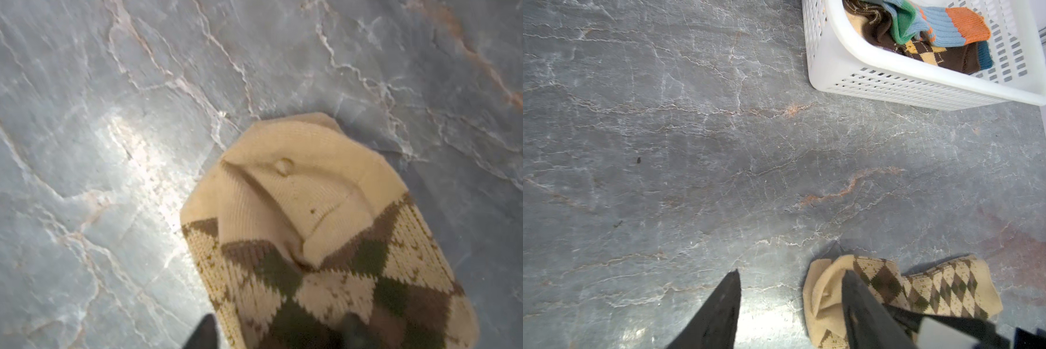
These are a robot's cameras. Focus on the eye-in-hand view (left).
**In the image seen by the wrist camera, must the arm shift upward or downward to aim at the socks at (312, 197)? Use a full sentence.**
In this camera frame, the fingers aim at the socks at (312, 197) once they move up.

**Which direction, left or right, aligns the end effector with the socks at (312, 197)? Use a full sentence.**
To line up with the socks at (312, 197), the gripper must shift right.

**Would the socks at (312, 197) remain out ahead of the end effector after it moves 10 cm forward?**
Nope.

